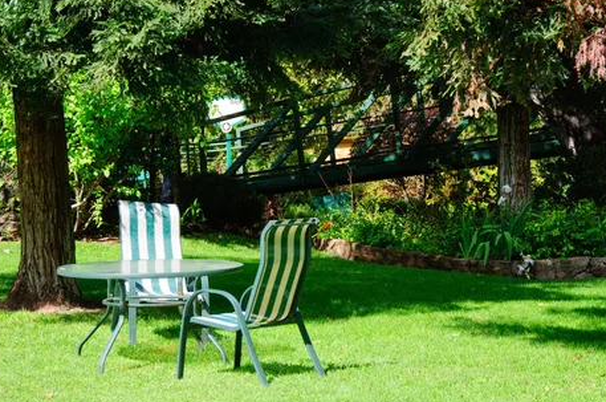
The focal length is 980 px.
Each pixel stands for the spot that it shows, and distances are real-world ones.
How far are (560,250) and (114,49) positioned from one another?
299 inches

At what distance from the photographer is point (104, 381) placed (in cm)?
638

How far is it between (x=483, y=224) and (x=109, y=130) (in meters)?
5.39

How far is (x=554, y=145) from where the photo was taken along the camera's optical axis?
17830mm

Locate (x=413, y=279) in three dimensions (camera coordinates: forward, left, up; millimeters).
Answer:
(12040, -1351, -960)

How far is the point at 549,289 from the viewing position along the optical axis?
438 inches

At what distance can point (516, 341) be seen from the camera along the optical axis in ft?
25.3

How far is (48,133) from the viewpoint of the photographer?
963 cm

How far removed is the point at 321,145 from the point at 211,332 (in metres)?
14.4

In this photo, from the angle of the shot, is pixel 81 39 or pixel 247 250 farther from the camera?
pixel 247 250

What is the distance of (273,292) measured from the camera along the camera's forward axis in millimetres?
6478

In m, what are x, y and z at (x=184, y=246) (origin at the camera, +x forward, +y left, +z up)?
(15.28, 1.84, -0.70)

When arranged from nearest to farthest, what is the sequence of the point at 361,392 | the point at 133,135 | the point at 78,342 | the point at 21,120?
the point at 361,392
the point at 78,342
the point at 21,120
the point at 133,135

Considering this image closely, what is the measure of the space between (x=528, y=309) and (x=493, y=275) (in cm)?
343

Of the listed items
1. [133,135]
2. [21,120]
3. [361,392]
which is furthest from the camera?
[133,135]

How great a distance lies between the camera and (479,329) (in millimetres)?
8348

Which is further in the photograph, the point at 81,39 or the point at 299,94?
the point at 299,94

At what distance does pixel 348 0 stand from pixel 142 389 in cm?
556

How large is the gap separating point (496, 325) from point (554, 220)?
5.13 meters

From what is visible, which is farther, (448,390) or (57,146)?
(57,146)

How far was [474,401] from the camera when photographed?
5.62 metres

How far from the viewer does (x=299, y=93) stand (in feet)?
33.6

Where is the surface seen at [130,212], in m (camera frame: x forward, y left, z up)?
(8.81, 1.56, -0.11)
